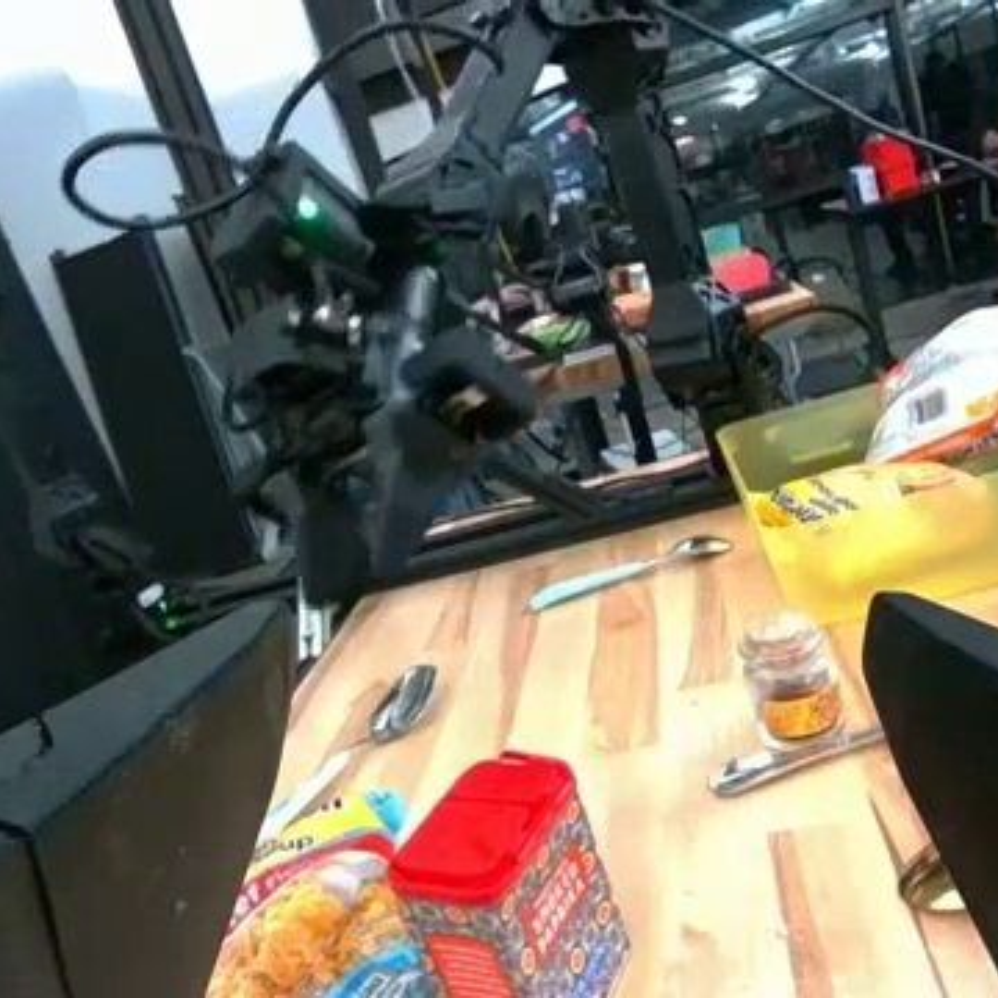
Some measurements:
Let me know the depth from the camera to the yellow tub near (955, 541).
Around 49.1 cm.
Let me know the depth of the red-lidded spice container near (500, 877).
Around 27.7 cm.
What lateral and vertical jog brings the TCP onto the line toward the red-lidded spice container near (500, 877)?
Left: 1.7 cm; down: 15.3 cm.
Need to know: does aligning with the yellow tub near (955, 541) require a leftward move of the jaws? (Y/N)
N.
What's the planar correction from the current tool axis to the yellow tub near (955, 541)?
Right: 22.8 cm; down: 14.1 cm.
